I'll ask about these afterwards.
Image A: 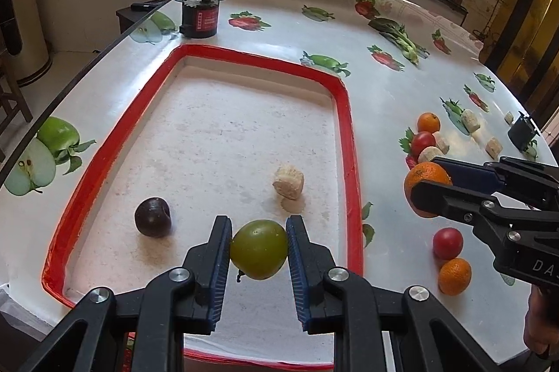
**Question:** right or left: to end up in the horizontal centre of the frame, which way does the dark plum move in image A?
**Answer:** Right

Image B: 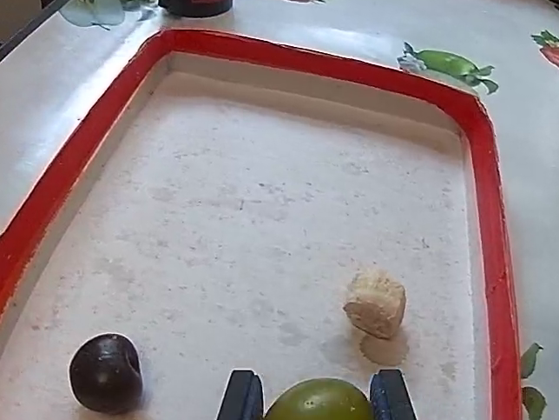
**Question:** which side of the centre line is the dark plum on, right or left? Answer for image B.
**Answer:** Left

